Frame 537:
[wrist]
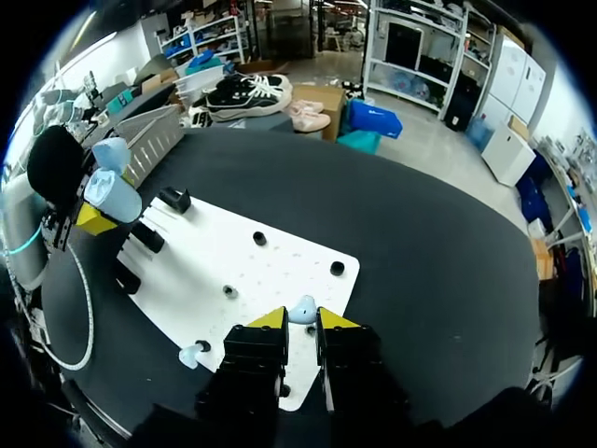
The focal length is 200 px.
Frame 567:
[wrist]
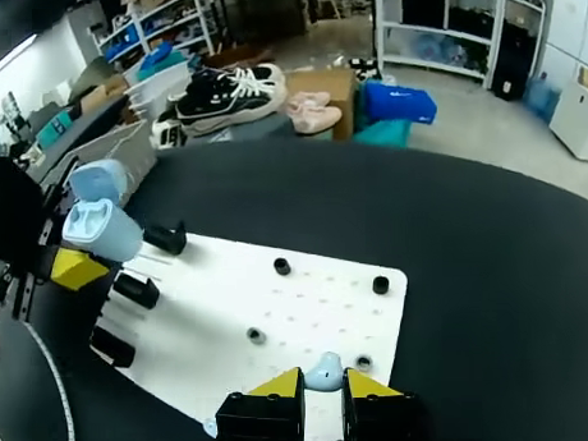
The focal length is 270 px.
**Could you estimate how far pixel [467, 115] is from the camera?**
1723 millimeters

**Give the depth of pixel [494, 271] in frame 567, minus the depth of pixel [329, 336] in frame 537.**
104 millimeters

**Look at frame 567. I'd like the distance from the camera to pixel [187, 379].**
176 millimeters

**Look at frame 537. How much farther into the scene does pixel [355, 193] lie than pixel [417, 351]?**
94 millimeters

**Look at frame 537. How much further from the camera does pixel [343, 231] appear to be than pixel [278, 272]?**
29 millimeters

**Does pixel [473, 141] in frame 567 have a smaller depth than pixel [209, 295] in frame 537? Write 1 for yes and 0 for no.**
0

